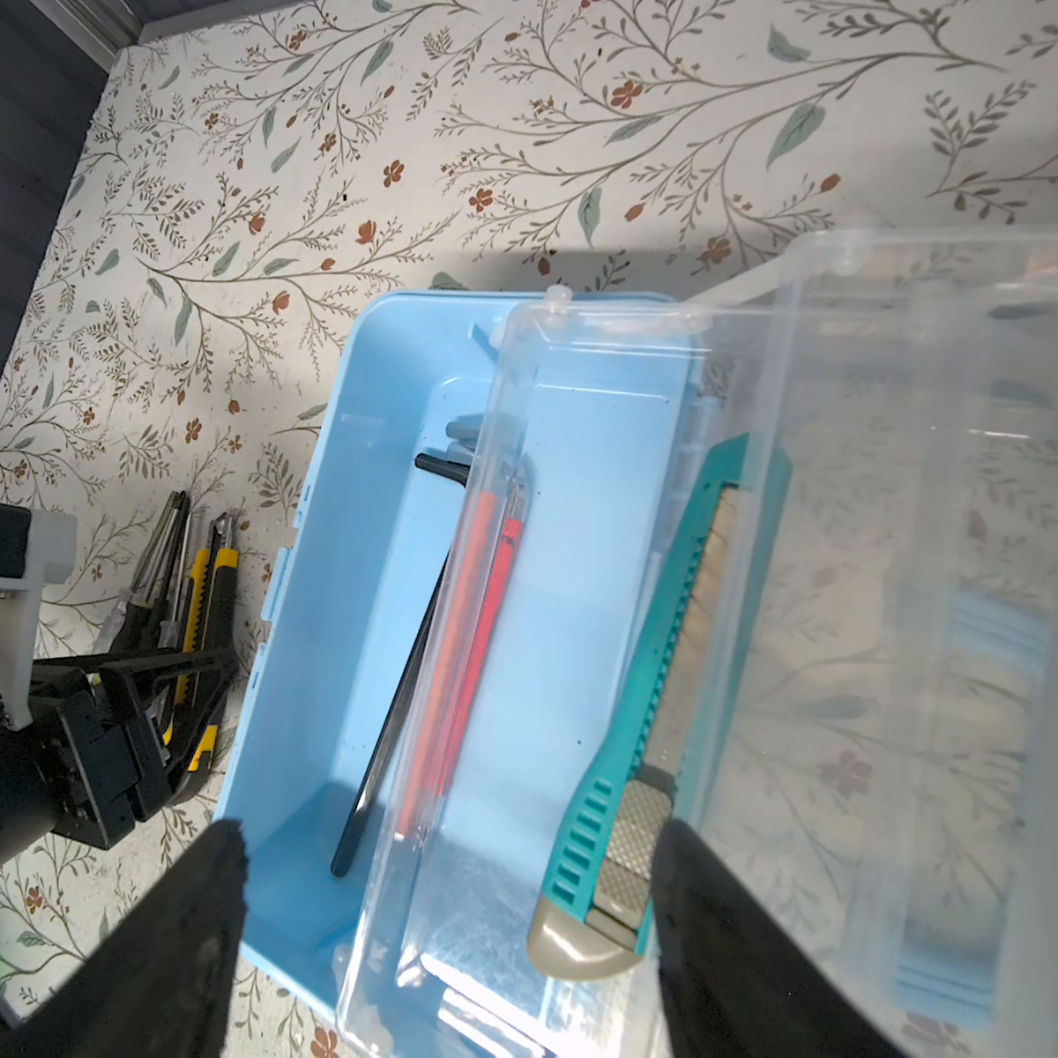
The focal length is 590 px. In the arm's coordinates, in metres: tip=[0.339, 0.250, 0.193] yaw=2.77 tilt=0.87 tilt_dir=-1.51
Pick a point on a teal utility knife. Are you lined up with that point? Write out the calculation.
Teal utility knife: at (658, 659)
Going straight down, the gripper lands at: (585, 785)
Gap right in the picture ≈ 0.025 m
Gap up in the picture ≈ 0.033 m
Picture right, in the arm's axes = (cos(yaw), sin(yaw)) = (cos(2.77), sin(2.77)) = (-0.932, 0.363)
Picture up, in the arm's axes = (-sin(yaw), cos(yaw)) = (-0.363, -0.932)
Move = gap right × picture right + gap up × picture up = 0.025 × (-0.932, 0.363) + 0.033 × (-0.363, -0.932) = (-0.035, -0.022) m
New position = tip + move = (0.339, 0.250) + (-0.035, -0.022) = (0.304, 0.228) m
Length of the move = √((-0.035)² + (-0.022)²) = 0.041 m
Lined up (within 0.02 m)? 0.041 ≥ 0.02, so no
